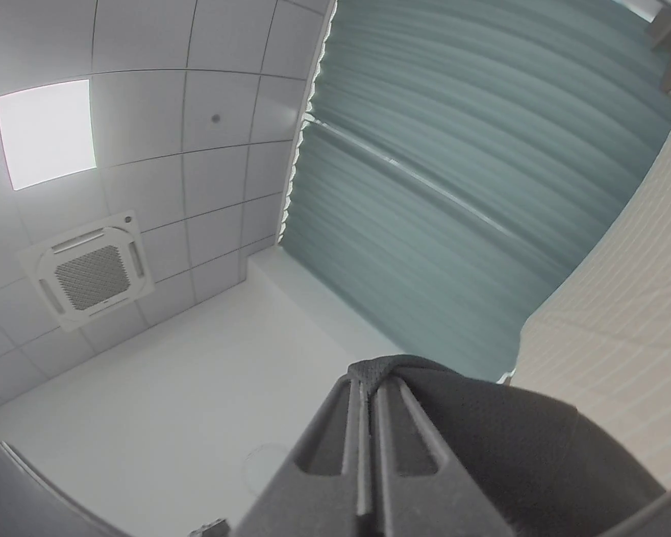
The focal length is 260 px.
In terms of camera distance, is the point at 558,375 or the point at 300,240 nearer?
the point at 558,375

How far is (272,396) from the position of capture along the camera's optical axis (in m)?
2.419

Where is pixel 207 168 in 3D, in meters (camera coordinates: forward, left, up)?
(1.988, 1.071, 0.799)

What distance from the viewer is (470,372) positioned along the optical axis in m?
2.283

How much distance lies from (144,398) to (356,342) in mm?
2140

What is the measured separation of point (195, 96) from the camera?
1510 mm

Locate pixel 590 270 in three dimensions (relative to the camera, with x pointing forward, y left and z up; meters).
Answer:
(0.949, -1.234, -0.048)

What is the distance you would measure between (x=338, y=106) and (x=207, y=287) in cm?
235.6

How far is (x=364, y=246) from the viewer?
251.1cm

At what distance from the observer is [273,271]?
3.095 meters

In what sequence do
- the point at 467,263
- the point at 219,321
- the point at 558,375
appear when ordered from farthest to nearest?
the point at 219,321 → the point at 467,263 → the point at 558,375

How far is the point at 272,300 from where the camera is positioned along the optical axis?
3.107 metres

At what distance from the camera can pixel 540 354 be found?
1.021 metres

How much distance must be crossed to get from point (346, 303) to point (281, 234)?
1191 mm

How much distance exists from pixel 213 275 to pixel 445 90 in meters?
2.861

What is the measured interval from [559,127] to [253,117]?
7.461 ft

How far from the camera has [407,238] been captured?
216.8 centimetres

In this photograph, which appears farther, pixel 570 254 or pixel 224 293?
pixel 224 293

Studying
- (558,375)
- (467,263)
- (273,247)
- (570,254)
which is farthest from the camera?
(273,247)

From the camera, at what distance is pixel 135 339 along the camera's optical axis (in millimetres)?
2398

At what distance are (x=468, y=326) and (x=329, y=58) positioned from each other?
2670mm

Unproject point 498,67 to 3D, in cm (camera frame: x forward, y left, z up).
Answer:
(117.6, -101.2, 124.6)

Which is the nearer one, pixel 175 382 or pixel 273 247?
pixel 175 382
